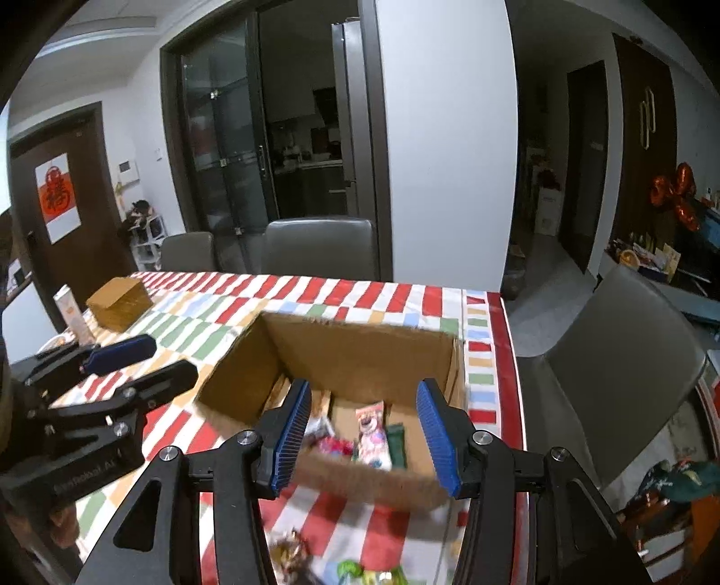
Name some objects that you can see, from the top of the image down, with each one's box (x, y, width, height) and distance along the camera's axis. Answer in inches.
1. gray chair: [262, 217, 116, 63], 29.6 in
2. gray chair: [161, 232, 57, 40], 33.2 in
3. small brown cardboard box: [196, 312, 269, 198], 12.6 in
4. pink snack package: [356, 401, 36, 69], 11.2 in
5. dark green package: [386, 423, 21, 46], 12.4 in
6. red snack wrapper: [317, 436, 37, 20], 12.0 in

